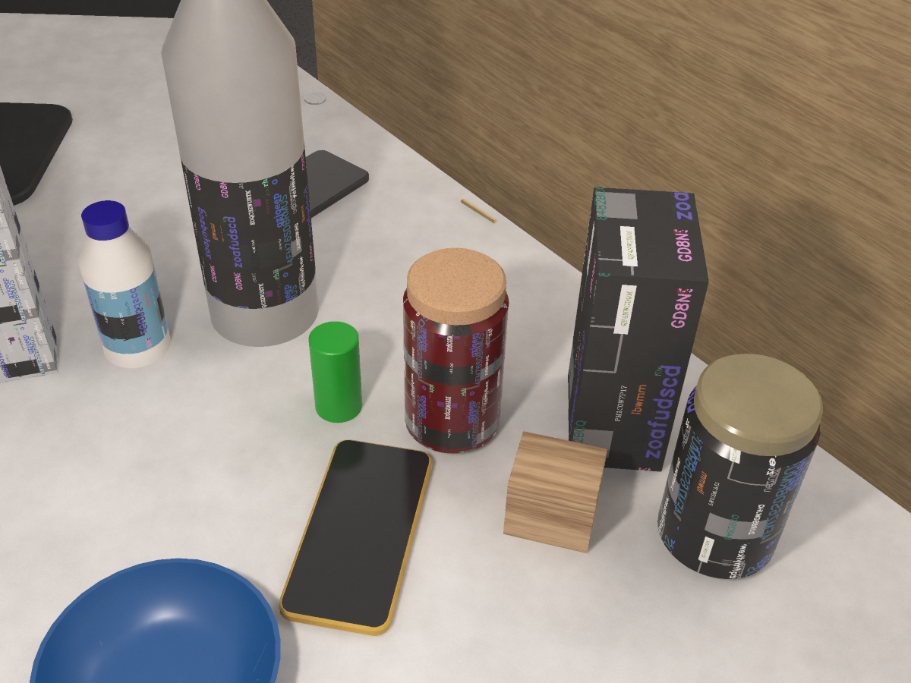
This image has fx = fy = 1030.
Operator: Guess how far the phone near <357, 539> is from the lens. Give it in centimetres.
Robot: Close to 67.2 cm.
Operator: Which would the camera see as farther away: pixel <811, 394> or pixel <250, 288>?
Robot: Pixel <250, 288> is deeper.
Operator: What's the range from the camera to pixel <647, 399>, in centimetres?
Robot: Depth: 68.1 cm.
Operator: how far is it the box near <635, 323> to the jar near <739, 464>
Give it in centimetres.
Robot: I'd say 10.7 cm.
